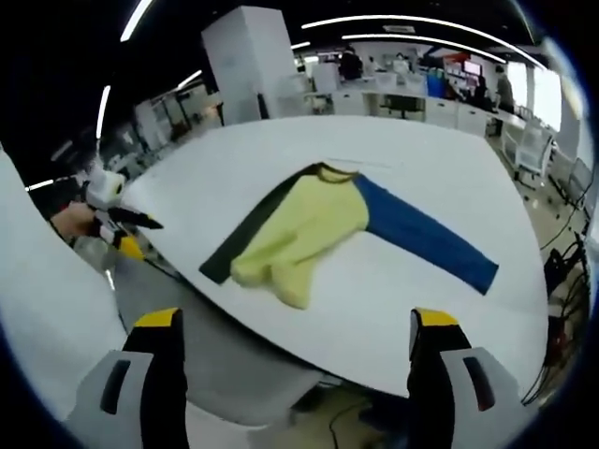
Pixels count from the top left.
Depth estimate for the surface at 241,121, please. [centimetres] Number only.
299.7
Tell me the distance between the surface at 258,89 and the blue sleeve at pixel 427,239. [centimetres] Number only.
305.8
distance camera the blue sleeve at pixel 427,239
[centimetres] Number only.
34.0
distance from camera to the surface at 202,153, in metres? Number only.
1.139
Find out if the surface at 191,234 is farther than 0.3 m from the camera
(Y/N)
Y
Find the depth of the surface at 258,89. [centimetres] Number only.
243.6
